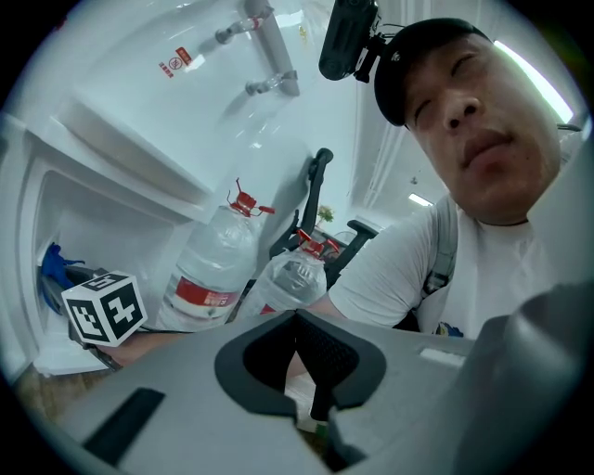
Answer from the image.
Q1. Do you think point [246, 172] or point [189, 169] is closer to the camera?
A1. Point [189, 169]

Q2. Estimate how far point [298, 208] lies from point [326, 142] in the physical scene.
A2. About 63.4 cm

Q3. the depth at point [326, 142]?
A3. About 106.2 cm

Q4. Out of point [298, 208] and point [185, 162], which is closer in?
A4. Point [185, 162]

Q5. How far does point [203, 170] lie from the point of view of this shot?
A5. About 19.0 cm

